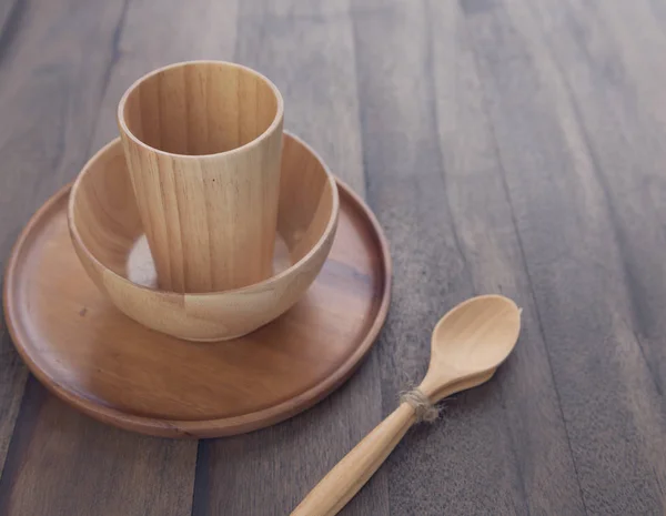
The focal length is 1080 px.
Measured from the camera, the wooden cup @ (x=204, y=172) is 50 centimeters away.
Taking depth into account, the string knot @ (x=420, y=405) and the wooden cup @ (x=204, y=172) are 16 centimeters apart.
The spoon bowl @ (x=471, y=341) has a depth from the camera of 58 centimeters.
Relative to the camera, the string knot @ (x=420, y=405) sits at a depth of 55 centimeters.
The spot at (x=235, y=377) and the spoon bowl @ (x=471, y=341) sit about 13 centimeters from each other.
